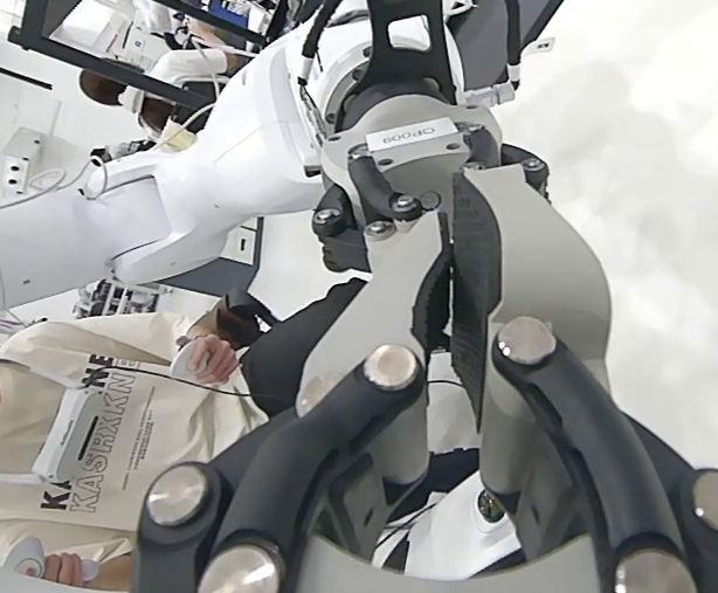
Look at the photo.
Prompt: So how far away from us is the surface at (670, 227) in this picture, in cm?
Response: Approx. 30.2 cm

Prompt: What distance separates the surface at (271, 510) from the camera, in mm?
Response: Approx. 73 mm

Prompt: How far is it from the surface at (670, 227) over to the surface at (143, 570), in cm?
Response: Approx. 30.8 cm

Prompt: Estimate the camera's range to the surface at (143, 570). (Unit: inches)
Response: Approx. 3.0 in

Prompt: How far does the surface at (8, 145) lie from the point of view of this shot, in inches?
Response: Approx. 175.7 in

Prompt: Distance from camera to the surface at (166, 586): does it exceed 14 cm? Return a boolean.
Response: False

